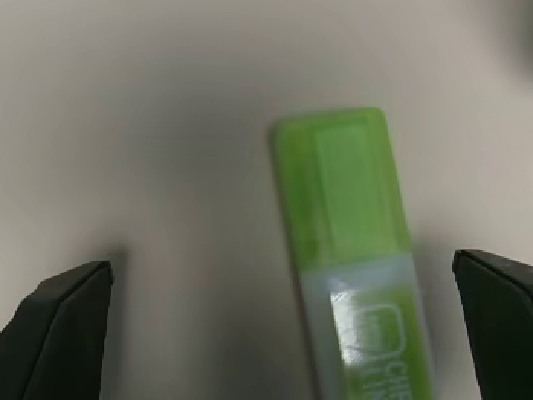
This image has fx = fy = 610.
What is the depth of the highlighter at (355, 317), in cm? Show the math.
Actual size ≈ 2.7 cm
Edges: (304, 327), (421, 305)
Size in pixels = √((421 - 304)² + (327 - 305)²) = 119 px
Distance = focal length · actual size / size in pixels = 610 · 2.7 / 119 = 13.8 cm
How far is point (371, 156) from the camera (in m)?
0.137
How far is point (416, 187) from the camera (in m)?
0.140
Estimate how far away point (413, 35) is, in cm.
14.3
